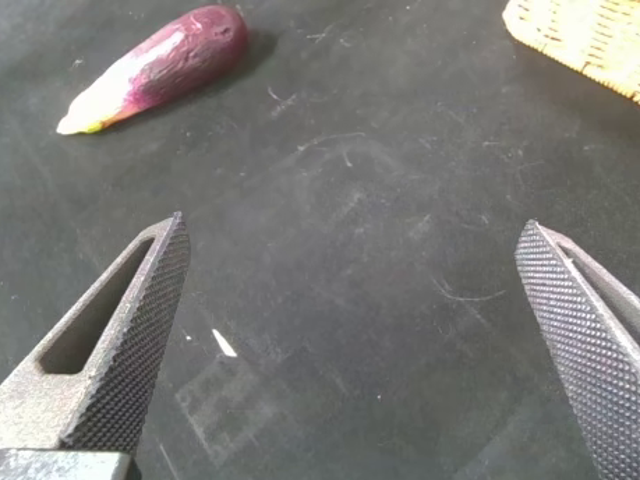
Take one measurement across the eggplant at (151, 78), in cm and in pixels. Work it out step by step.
Real size ≈ 4.2 cm
Opposite edges: (135, 48), (164, 100)
Size in pixels = sqrt((164 - 135)^2 + (100 - 48)^2) = 60 px
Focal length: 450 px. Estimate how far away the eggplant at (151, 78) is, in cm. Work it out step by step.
Depth = focal length * real size / size in pixels = 450 * 4.2 / 60 = 31.5 cm
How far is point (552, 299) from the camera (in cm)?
10.8
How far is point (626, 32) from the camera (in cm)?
22.6
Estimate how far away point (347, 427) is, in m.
0.23
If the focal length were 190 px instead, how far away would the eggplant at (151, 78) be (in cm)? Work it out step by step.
Depth = focal length * real size / size in pixels = 190 * 4.2 / 60 = 13.3 cm
